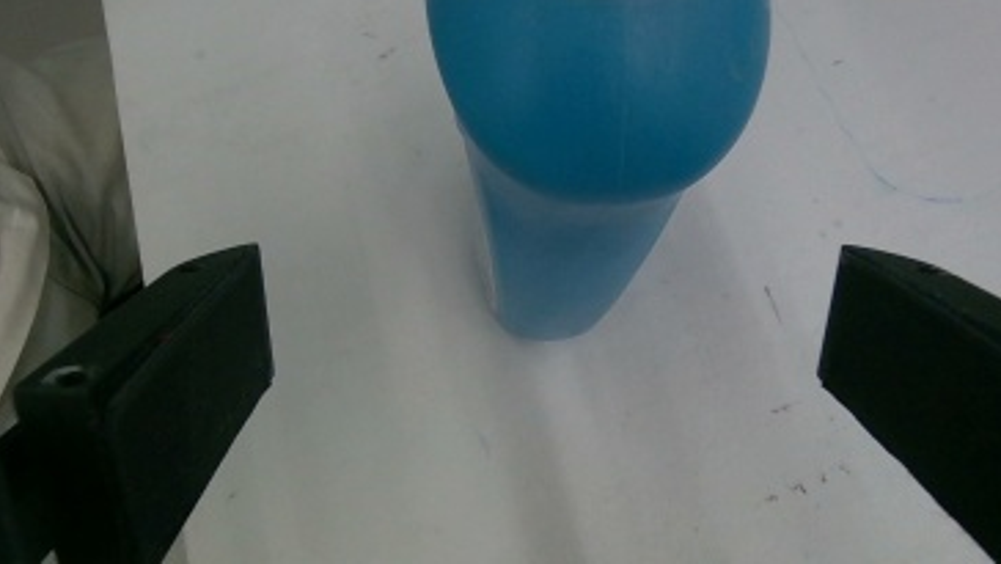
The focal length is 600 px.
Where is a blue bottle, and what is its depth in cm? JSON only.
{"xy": [598, 1], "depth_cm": 7.4}
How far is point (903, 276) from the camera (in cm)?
8.0
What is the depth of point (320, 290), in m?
0.241
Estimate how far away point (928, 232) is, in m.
0.241
